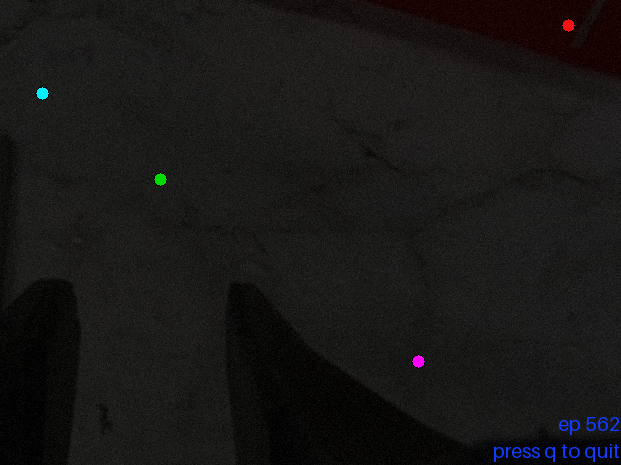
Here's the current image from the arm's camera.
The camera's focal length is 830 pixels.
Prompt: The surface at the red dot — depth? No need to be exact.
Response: ~17 cm

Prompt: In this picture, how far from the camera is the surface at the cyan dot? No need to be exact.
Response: ~23 cm

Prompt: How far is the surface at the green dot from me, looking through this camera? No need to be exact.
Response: ~23 cm

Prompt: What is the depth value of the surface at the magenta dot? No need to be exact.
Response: ~22 cm

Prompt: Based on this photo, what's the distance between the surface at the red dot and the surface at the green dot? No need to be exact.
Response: ~11 cm

